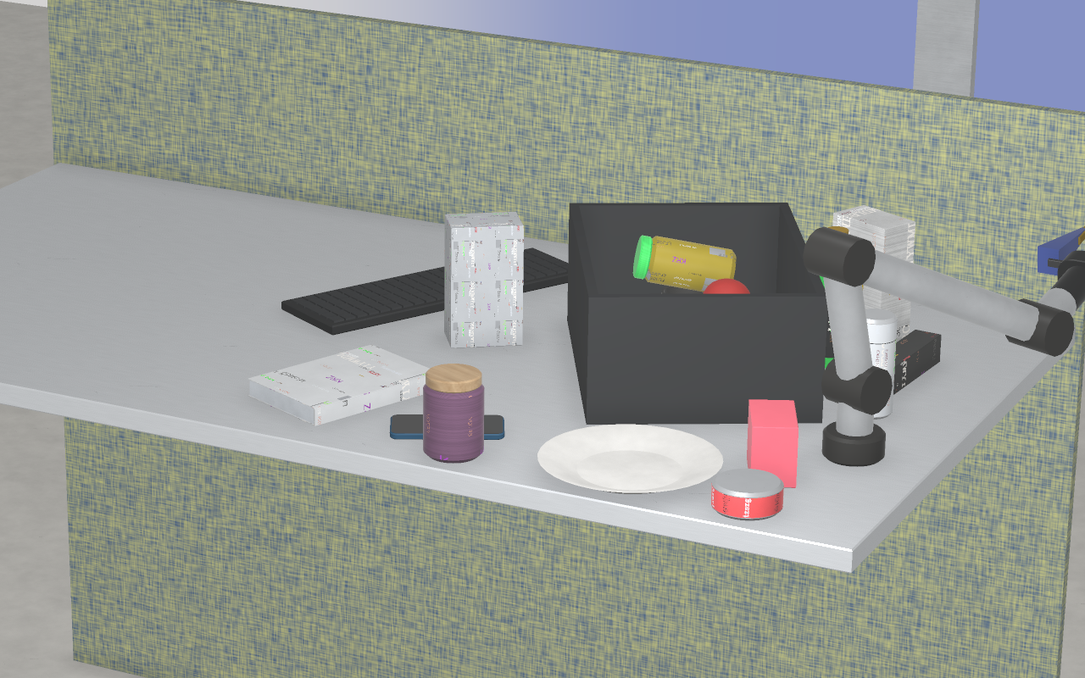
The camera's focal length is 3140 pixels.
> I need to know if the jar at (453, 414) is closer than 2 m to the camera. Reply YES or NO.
NO.
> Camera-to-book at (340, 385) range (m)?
Roughly 4.02 m.
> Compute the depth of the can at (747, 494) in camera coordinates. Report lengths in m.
Roughly 3.66 m.
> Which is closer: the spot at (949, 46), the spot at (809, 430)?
The spot at (809, 430).
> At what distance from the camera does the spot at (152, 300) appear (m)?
Roughly 4.40 m.
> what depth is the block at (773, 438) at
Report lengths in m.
Roughly 3.75 m.
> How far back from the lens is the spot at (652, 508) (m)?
Roughly 3.71 m.
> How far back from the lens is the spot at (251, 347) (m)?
Roughly 4.22 m.
